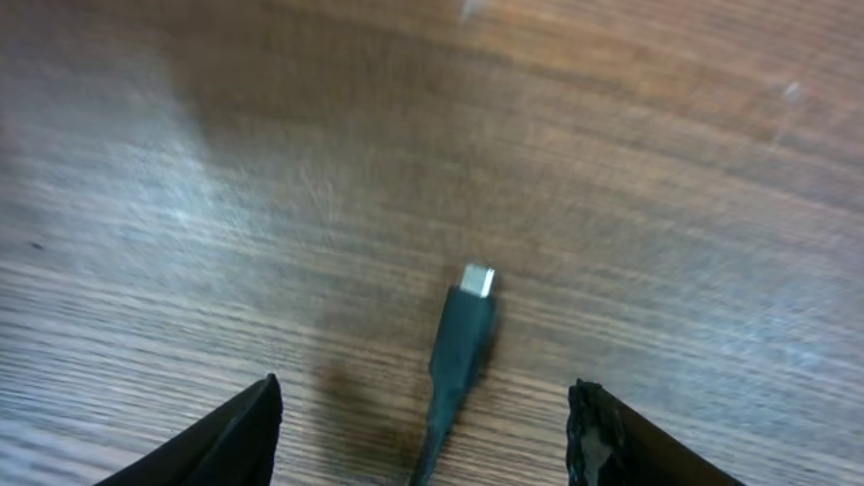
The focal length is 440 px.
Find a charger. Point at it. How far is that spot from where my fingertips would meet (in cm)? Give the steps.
Where the fingertips would meet: pixel (426, 403), depth ≈ 9.5 cm
Charger: pixel (459, 354), depth ≈ 10.9 cm
Ahead = object depth - fingertip depth = 10.9 - 9.5 = 1.4 cm
Right of the fingertips ≈ 0.8 cm
Down from the fingertips ≈ -0.7 cm
Straight-line distance = sqrt(ahead^2 + right^2 + down^2) = sqrt(1.4^2 + 0.8^2 + (-0.7)^2) = 1.8 cm
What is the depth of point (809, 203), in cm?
11.5
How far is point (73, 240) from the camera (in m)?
0.109
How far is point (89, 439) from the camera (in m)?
0.109
